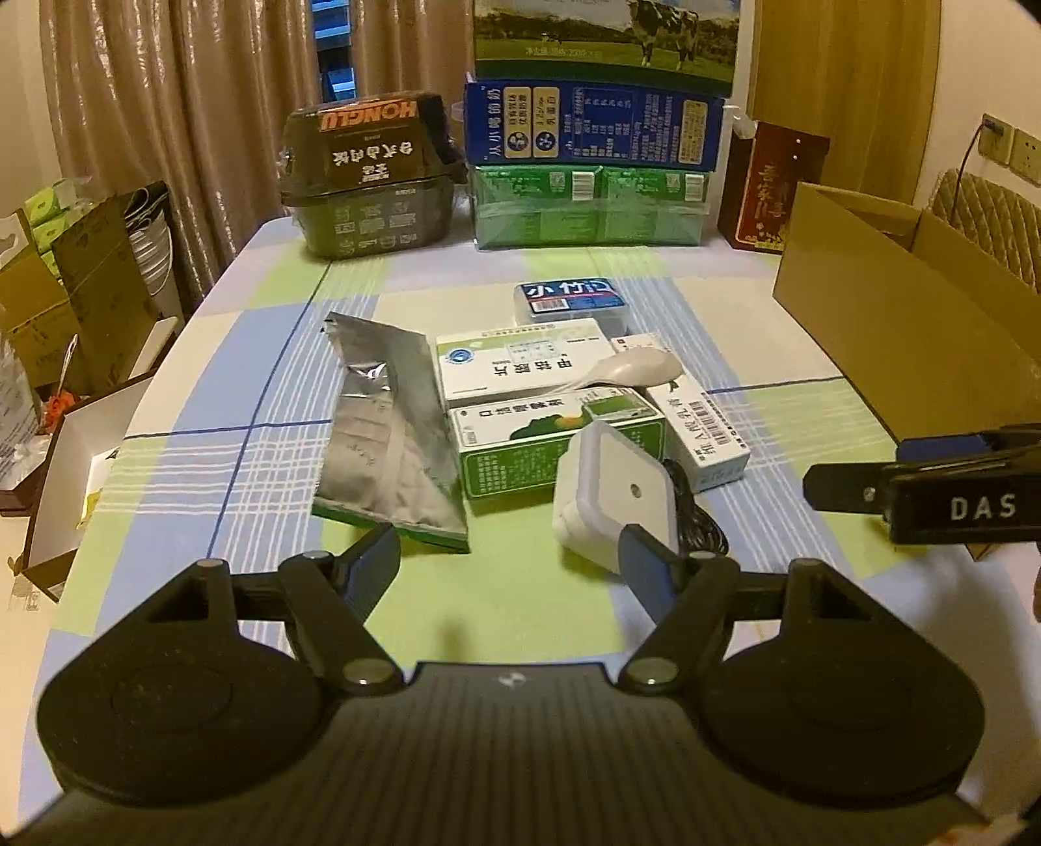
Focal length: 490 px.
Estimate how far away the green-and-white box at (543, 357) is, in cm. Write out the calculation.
Real size ≈ 11.8 cm
Endpoints: (440, 373), (612, 348)
Size in the image = √((612 − 440)² + (373 − 348)²) = 174 px
Distance = focal length × real size ÷ size in the image = 490 × 11.8 ÷ 174 = 33.2 cm
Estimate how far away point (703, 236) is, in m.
0.548
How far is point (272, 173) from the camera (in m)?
1.224
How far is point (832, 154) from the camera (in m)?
0.630
